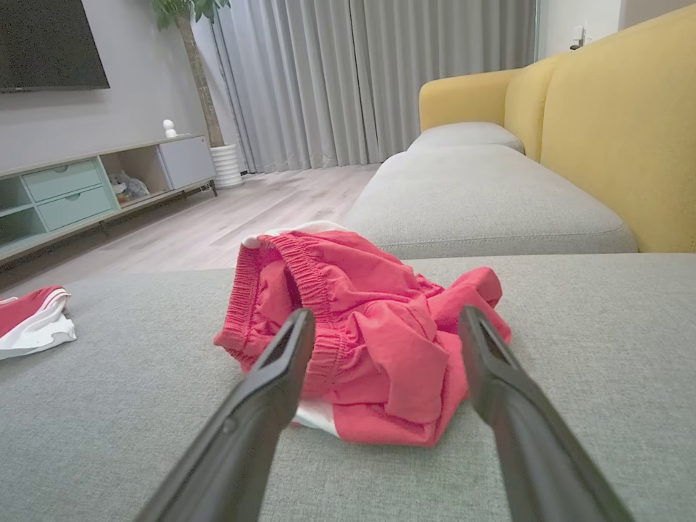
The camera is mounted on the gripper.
please estimate depth for the surface at (342, 91)
Close to 3.55 m.

I'm trying to figure out how much farther back the surface at (84, 52) is than the surface at (209, 312). Any idea?
Around 1.99 m deeper.

Which one is more distant from the lens: the surface at (123, 40) or the surface at (626, 291)?
The surface at (123, 40) is the farther one.

If you measured from the camera, would the surface at (594, 26) or the surface at (455, 151) be closer?
the surface at (455, 151)

What's the length of the vector from the surface at (209, 312) to the surface at (84, 52)?
Around 2.81 m.

Tell me the distance between the surface at (594, 26) and the surface at (455, 151).
The distance is about 1.10 m.

